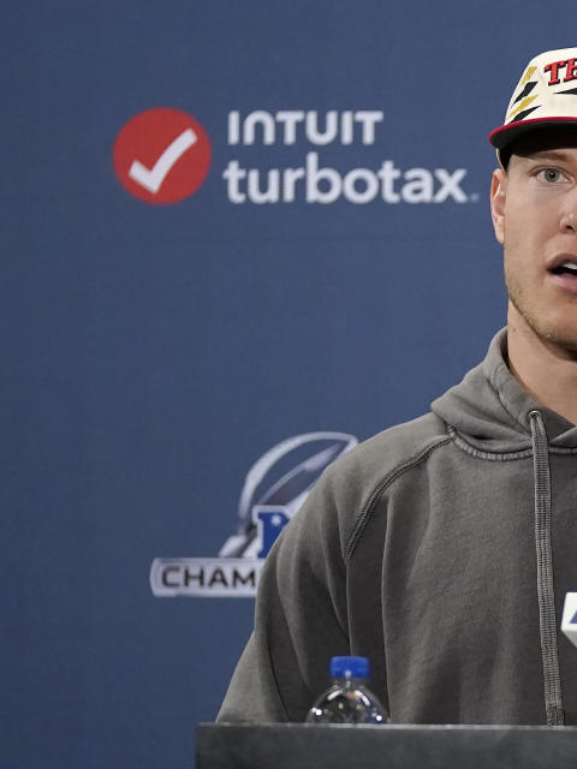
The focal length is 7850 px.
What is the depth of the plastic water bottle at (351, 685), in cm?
596.3
